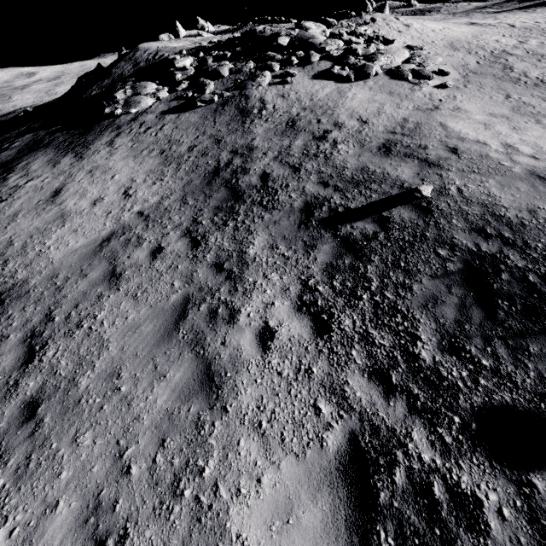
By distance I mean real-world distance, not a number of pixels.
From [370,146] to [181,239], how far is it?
23.1ft

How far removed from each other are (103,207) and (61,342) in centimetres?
520

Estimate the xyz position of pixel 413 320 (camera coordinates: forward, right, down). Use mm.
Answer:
(4863, 2500, 843)

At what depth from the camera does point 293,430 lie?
373cm

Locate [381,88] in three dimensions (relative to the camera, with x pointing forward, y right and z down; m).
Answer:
(12.76, 5.08, -8.63)

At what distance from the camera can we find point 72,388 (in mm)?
4793

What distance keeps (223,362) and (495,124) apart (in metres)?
12.1

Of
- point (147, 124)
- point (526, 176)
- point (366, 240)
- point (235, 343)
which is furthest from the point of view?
point (147, 124)

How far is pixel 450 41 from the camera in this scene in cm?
1709

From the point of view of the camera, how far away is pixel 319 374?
4.27m

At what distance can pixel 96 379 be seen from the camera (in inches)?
190

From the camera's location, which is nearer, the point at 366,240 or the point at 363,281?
the point at 363,281

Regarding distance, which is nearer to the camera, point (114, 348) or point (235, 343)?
point (235, 343)

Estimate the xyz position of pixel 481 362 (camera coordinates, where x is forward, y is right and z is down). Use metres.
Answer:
(4.22, 3.23, 1.38)

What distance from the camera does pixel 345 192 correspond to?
771 cm

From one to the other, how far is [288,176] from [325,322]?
216 inches

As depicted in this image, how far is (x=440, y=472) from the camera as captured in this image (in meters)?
3.29

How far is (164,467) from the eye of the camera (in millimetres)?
3637

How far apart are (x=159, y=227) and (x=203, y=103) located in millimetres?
8553

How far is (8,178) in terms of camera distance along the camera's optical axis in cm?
1115

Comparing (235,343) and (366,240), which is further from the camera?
(366,240)

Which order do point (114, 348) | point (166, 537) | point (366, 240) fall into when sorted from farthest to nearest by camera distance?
point (366, 240), point (114, 348), point (166, 537)

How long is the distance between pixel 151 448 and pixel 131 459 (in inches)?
11.0
